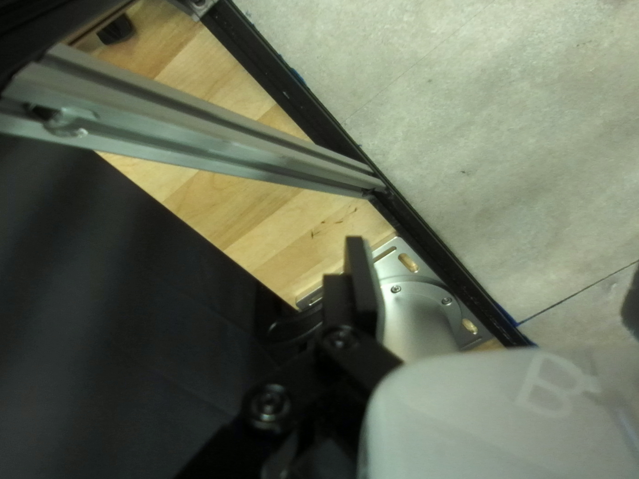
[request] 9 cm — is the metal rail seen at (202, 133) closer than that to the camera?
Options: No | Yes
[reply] No
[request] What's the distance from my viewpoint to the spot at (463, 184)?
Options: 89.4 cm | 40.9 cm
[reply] 40.9 cm
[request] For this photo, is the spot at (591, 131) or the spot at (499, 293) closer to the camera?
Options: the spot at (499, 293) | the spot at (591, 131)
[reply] the spot at (591, 131)
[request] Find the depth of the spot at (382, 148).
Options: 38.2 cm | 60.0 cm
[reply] 38.2 cm
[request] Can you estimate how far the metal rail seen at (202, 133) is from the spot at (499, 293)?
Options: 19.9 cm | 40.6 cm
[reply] 40.6 cm
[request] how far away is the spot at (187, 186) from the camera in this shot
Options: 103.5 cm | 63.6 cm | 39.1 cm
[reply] 39.1 cm
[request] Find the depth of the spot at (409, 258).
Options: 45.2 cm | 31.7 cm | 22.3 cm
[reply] 45.2 cm
